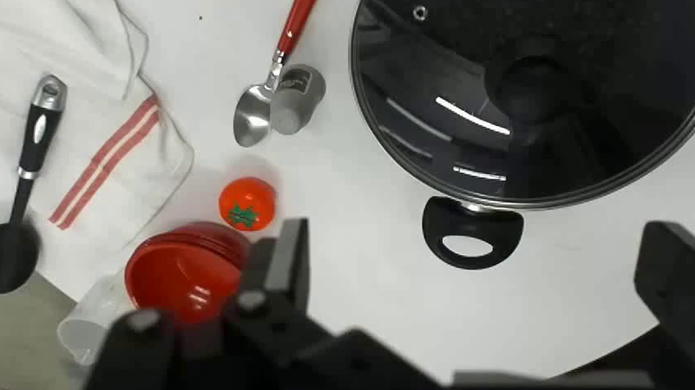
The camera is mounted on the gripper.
The scene depth at the lid at (596, 16) is 0.46m.
From the camera's viewpoint, the farther of the surface at (473, 250) and the surface at (410, 380) is the surface at (473, 250).
The range from the camera to the surface at (366, 262) is 0.70m.
From the viewpoint of this photo, the surface at (605, 308) is 0.67m away.
